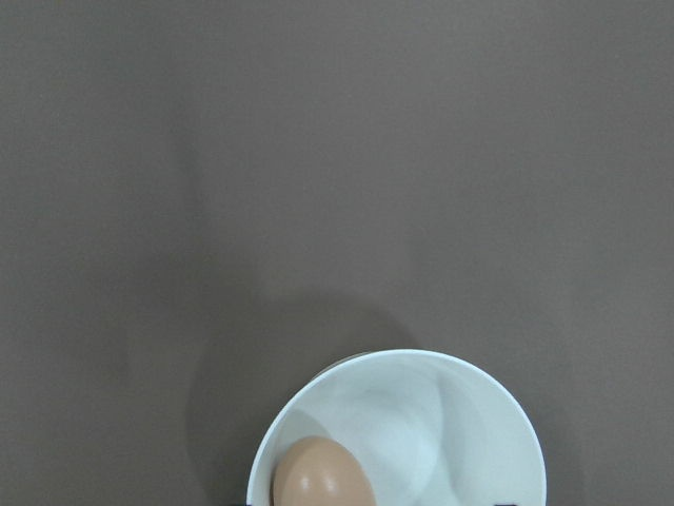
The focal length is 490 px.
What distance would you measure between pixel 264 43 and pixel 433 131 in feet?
0.286

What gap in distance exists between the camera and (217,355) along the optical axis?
224 millimetres

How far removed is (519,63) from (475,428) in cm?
17.2

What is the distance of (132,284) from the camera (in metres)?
0.218

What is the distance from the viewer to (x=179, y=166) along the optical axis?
0.717ft

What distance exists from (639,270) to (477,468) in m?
0.130

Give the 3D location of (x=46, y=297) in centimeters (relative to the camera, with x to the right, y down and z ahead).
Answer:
(-12.7, 1.8, 21.3)

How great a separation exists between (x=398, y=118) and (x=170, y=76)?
0.105 meters

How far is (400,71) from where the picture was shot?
22.9 centimetres

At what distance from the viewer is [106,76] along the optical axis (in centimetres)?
21.3

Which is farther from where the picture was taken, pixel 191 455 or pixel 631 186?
pixel 631 186

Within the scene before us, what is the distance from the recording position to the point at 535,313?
0.242 meters

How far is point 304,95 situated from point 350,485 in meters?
0.170

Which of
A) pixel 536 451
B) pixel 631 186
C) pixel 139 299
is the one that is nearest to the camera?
pixel 536 451

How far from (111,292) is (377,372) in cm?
12.4

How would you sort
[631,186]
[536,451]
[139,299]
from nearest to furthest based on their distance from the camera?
[536,451] → [139,299] → [631,186]

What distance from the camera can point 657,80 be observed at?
246 millimetres

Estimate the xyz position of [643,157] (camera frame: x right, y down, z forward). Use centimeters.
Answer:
(15.5, -5.0, 24.7)

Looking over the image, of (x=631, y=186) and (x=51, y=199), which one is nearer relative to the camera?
(x=51, y=199)

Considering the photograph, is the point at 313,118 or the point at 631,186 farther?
the point at 631,186

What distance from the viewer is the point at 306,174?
22.6 centimetres

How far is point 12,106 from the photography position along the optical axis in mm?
209

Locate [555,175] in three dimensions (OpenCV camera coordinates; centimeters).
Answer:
(10.7, -4.0, 24.1)
